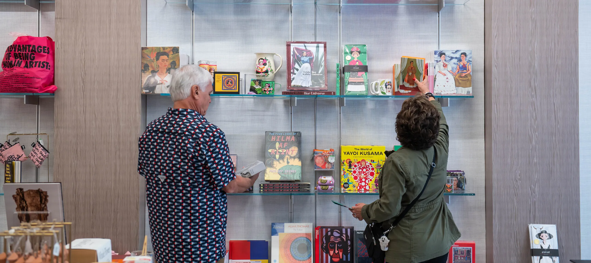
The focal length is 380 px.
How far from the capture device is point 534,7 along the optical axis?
262 centimetres

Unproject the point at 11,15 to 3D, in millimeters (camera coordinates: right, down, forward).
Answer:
(-2120, -862, 2807)

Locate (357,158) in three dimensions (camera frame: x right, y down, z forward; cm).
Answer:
(44, 19, 270)

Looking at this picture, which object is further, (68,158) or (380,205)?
(68,158)

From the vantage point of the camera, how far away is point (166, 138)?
1718 mm

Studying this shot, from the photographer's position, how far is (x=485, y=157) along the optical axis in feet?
8.96

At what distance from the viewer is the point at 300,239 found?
271cm

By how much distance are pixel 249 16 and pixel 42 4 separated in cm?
155

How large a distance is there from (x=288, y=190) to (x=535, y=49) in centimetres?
198

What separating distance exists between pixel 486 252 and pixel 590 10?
1975mm

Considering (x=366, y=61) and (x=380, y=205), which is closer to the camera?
(x=380, y=205)

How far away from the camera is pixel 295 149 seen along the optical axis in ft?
8.95

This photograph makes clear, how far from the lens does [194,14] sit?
9.28 feet

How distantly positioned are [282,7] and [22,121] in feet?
6.91

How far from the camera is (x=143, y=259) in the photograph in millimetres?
1272

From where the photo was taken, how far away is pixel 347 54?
2729mm

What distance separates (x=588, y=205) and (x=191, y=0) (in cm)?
332

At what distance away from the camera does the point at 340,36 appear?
283cm

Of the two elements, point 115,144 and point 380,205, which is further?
point 115,144

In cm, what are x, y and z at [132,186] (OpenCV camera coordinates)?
(-109, 37, 252)

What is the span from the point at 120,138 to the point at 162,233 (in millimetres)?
1019
